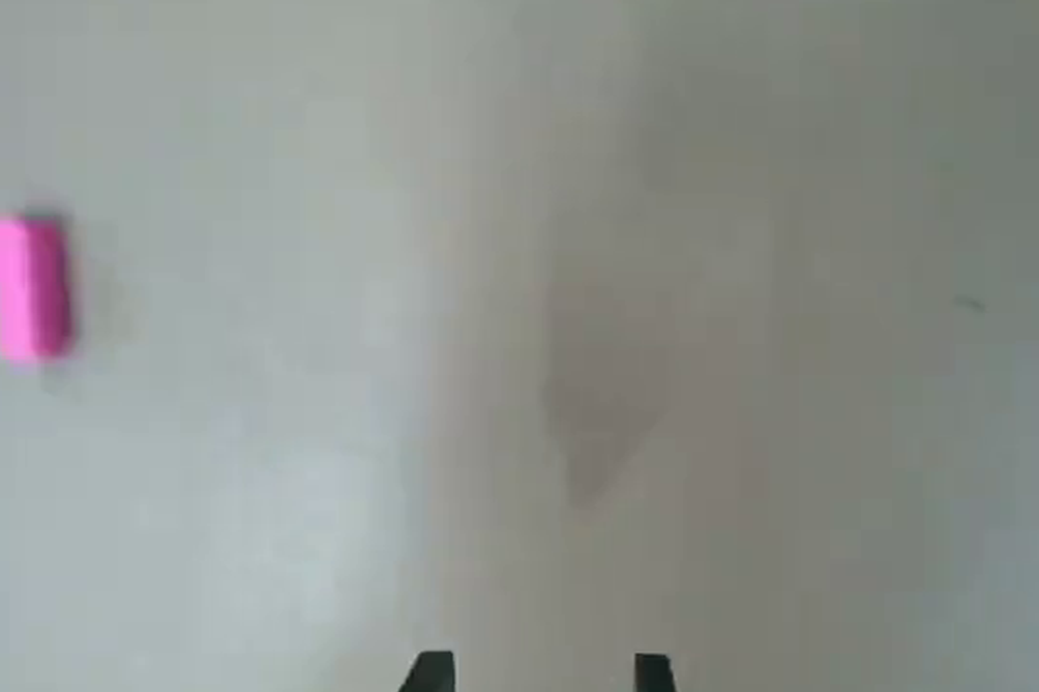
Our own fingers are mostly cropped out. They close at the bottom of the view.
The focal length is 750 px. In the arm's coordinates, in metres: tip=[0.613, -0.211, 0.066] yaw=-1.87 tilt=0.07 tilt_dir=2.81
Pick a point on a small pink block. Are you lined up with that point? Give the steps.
Small pink block: at (22, 252)
Spot straight below the gripper: (561, 575)
Gap right in the image ≈ -0.139 m
Gap up in the image ≈ 0.093 m
Image right, in the arm's axes = (cos(yaw), sin(yaw)) = (cos(-1.87), sin(-1.87)) = (-0.295, -0.956)
Image up, in the arm's axes = (-sin(yaw), cos(yaw)) = (0.956, -0.295)
Move = gap right × image right + gap up × image up = -0.139 × (-0.295, -0.956) + 0.093 × (0.956, -0.295) = (0.130, 0.105) m
New position = tip + move = (0.613, -0.211) + (0.130, 0.105) = (0.743, -0.106) m
Length of the move = √(0.130² + 0.105²) = 0.167 m
Lined up (within 0.02 m)? 0.167 ≥ 0.02, so no
